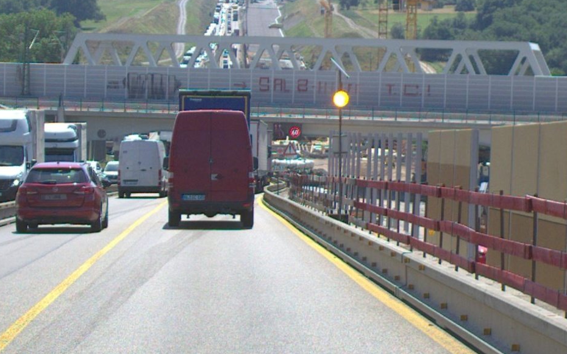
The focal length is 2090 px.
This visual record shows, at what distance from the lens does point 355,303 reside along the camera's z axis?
2223cm

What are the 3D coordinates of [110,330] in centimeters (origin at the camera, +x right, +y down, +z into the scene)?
(-153, 134, 1833)

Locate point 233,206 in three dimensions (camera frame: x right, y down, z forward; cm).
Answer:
(-112, 65, 4608)

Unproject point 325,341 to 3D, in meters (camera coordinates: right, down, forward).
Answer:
(0.35, 1.38, 17.57)

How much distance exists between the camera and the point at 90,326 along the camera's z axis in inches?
745

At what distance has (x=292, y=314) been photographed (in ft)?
68.1

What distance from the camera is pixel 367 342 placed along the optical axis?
17.7 m

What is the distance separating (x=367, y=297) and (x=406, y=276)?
1750mm

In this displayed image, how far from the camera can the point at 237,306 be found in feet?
70.7

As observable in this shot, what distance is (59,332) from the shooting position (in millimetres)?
18003

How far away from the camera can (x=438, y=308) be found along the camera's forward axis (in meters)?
21.2

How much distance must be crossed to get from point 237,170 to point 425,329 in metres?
27.2

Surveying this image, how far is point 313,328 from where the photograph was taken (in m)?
19.0

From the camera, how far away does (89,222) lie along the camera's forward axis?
1706 inches
